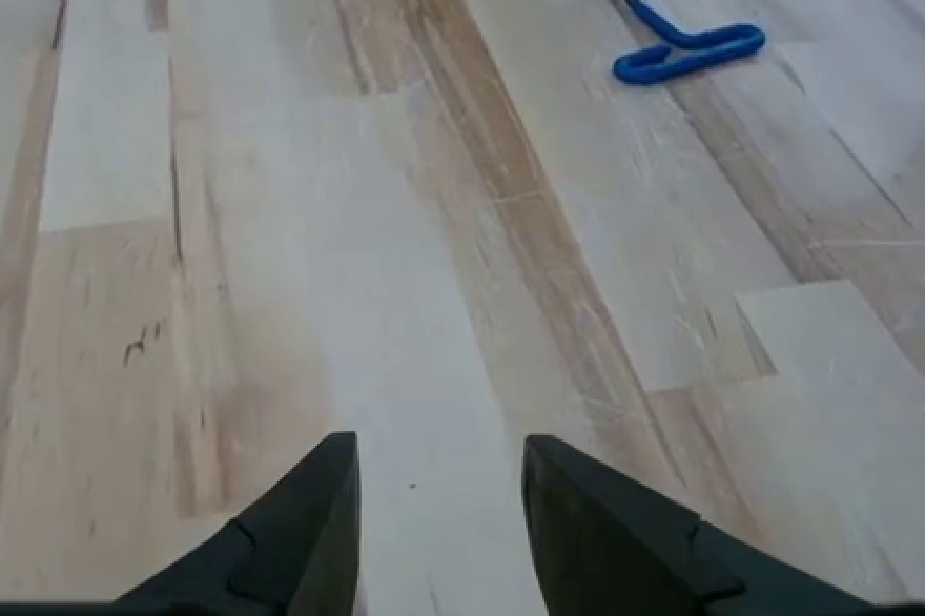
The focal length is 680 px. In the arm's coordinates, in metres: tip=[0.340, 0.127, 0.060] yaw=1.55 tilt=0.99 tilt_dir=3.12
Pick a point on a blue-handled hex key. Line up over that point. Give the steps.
Blue-handled hex key: pixel (724, 43)
Going straight down, the gripper lands at: (425, 593)
Error right in the image ≈ 0.143 m
Error up in the image ≈ 0.242 m
Image right, in the arm's axes = (cos(yaw), sin(yaw)) = (cos(1.55), sin(1.55)) = (0.021, 1.000)
Image up, in the arm's axes = (-sin(yaw), cos(yaw)) = (-1.000, 0.021)
Move = error right × image right + error up × image up = 0.143 × (0.021, 1.000) + 0.242 × (-1.000, 0.021) = (-0.239, 0.148) m
Goal = tip + move = (0.340, 0.127) + (-0.239, 0.148) = (0.101, 0.275) m
Length of the move = √((-0.239)² + 0.148²) = 0.281 m
Lined up before moving (within 0.02 m)? 0.281 ≥ 0.02, so no
